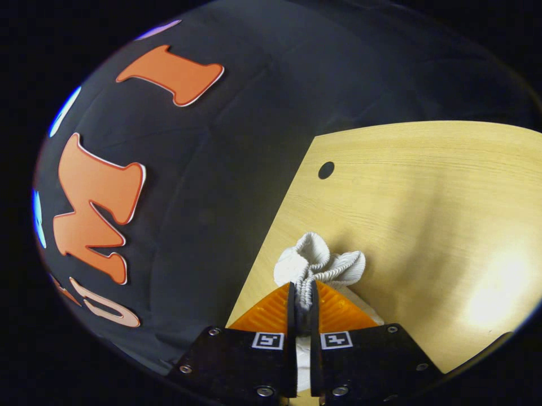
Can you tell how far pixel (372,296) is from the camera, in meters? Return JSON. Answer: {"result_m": 0.184}
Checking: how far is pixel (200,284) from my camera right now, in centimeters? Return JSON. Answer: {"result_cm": 56.4}
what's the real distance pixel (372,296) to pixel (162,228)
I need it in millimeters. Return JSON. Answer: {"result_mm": 602}
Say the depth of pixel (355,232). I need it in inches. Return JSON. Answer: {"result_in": 10.8}
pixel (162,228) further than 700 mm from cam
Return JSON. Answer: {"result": false}
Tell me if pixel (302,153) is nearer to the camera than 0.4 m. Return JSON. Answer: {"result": false}
